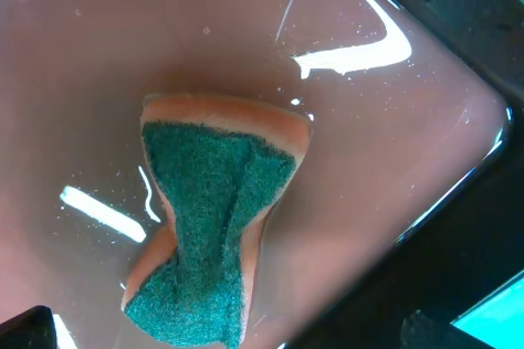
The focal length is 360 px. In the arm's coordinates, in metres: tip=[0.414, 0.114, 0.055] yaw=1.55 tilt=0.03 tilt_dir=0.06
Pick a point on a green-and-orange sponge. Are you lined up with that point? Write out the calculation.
Green-and-orange sponge: pixel (208, 222)
Spot straight below the gripper: (227, 262)
Error right in the image ≈ -0.006 m
Error up in the image ≈ 0.016 m
Image right, in the arm's axes = (cos(yaw), sin(yaw)) = (cos(1.55), sin(1.55)) = (0.021, 1.000)
Image up, in the arm's axes = (-sin(yaw), cos(yaw)) = (-1.000, 0.021)
Move = error right * image right + error up * image up = -0.006 * (0.021, 1.000) + 0.016 * (-1.000, 0.021) = (-0.016, -0.006) m
New position = tip + move = (0.414, 0.114) + (-0.016, -0.006) = (0.398, 0.108) m
Distance to move = sqrt((-0.016)^2 + (-0.006)^2) = 0.017 m
Lined up (within 0.02 m)? 0.017 < 0.02, so yes
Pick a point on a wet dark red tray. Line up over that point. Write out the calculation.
Wet dark red tray: pixel (20, 166)
Spot straight below the gripper: (227, 262)
Error right in the image ≈ -0.077 m
Error up in the image ≈ 0.022 m
Image right, in the arm's axes = (cos(yaw), sin(yaw)) = (cos(1.55), sin(1.55)) = (0.021, 1.000)
Image up, in the arm's axes = (-sin(yaw), cos(yaw)) = (-1.000, 0.021)
Move = error right * image right + error up * image up = -0.077 * (0.021, 1.000) + 0.022 * (-1.000, 0.021) = (-0.024, -0.077) m
New position = tip + move = (0.414, 0.114) + (-0.024, -0.077) = (0.390, 0.037) m
Distance to move = sqrt((-0.024)^2 + (-0.077)^2) = 0.081 m
Already lined up (within 0.02 m)? 0.081 >= 0.02, so no
